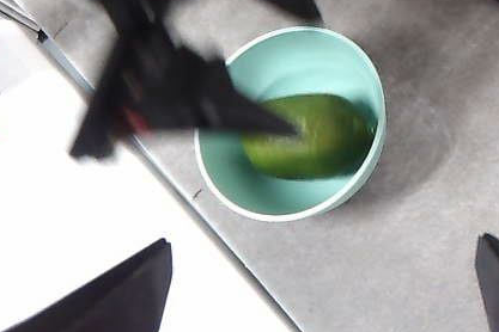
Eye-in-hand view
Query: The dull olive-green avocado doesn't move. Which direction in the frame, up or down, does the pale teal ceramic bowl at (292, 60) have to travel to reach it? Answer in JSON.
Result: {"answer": "down"}
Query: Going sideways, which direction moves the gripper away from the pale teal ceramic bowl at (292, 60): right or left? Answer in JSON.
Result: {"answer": "right"}
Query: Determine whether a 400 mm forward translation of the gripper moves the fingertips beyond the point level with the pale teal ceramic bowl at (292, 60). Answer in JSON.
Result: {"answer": true}
